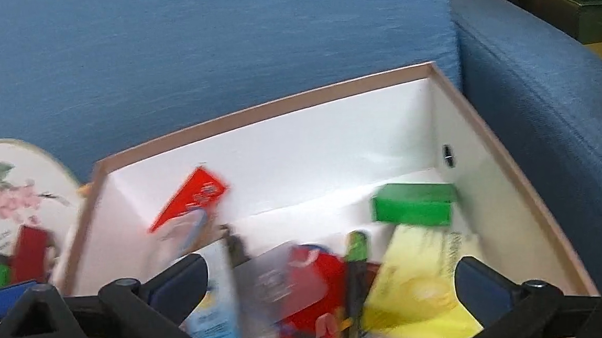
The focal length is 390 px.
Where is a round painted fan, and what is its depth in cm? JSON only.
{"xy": [13, 187], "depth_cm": 32.3}
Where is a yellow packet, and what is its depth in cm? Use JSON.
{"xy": [416, 286], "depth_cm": 21.4}
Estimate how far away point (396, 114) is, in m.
0.32
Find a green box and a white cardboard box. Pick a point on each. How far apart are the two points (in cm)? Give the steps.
Green box: pixel (413, 204), depth ≈ 30.0 cm
White cardboard box: pixel (312, 145), depth ≈ 32.4 cm
Gap in the image plane ≈ 9.3 cm
Depth gap = 32.4 - 30.0 = 2.4 cm
Distance = √(gap in the image plane² + depth gap²) = √(9.3² + 2.4²) = 9.6 cm
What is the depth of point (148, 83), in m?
0.31
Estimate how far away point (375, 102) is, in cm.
31.0
